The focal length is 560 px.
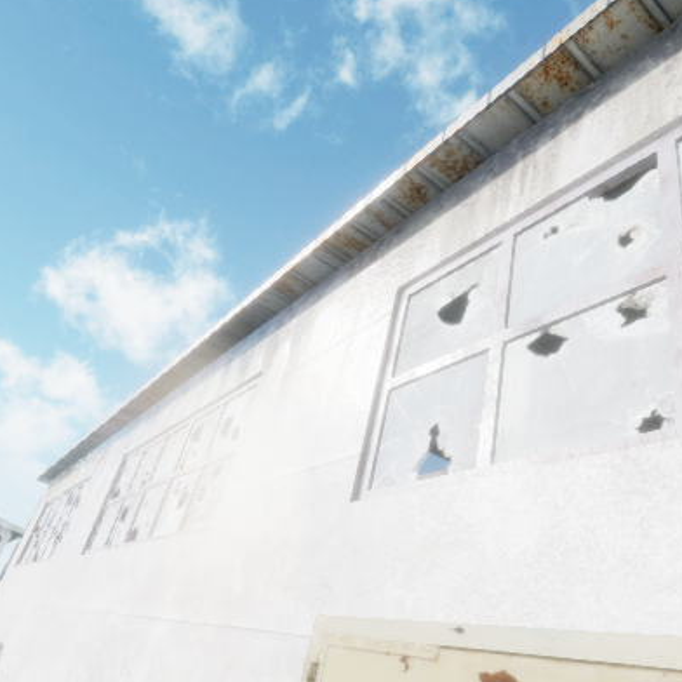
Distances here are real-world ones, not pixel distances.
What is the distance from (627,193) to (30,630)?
1190 cm

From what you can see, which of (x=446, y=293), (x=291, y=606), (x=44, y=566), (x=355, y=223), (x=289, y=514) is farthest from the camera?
(x=44, y=566)

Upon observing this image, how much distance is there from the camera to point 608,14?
4.12 meters

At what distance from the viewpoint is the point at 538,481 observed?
113 inches

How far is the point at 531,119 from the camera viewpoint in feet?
15.8

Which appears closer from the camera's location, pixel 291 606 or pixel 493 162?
pixel 291 606

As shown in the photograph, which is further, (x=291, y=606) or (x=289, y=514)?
(x=289, y=514)

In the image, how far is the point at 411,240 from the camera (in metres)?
5.52

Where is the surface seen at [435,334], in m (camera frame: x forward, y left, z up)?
(7.11, -1.15, 0.03)

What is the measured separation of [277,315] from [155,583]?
3.73 meters

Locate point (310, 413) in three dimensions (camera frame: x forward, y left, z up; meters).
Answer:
(5.29, 0.31, -0.72)

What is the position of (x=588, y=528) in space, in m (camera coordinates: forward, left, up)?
(2.52, -1.11, -0.86)

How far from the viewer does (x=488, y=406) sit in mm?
3556

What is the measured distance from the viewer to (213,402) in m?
8.01

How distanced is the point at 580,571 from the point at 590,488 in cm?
40

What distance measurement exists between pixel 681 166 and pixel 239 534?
440 cm

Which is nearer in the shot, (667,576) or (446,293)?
(667,576)

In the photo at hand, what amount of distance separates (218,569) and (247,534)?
1.68ft

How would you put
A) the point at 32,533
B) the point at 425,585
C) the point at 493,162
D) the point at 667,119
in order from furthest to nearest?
the point at 32,533
the point at 493,162
the point at 667,119
the point at 425,585

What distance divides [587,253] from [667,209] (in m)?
2.74

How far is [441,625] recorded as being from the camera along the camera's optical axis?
109 inches

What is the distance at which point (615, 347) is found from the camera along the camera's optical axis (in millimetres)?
7292

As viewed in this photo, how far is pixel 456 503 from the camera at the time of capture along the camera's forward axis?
3.22 m
